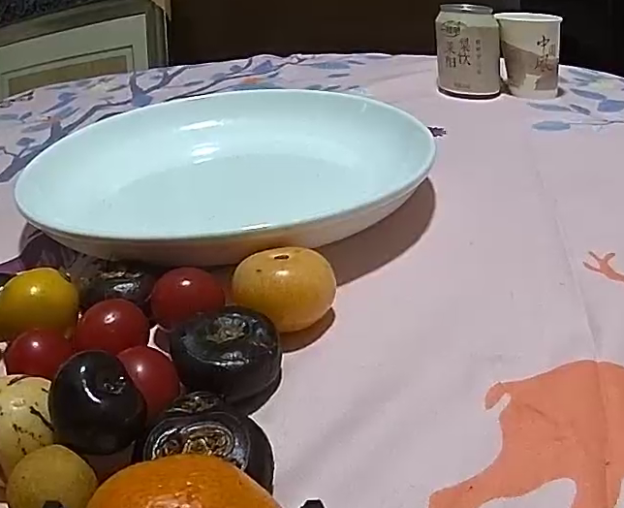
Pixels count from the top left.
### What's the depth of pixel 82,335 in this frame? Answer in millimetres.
~219mm

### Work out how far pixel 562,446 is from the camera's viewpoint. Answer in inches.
~7.2in

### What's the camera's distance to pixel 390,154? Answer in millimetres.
~386mm

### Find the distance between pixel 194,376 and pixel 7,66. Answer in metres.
~1.663m

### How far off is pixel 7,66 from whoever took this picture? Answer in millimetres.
~1517mm

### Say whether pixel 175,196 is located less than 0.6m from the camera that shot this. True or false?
True

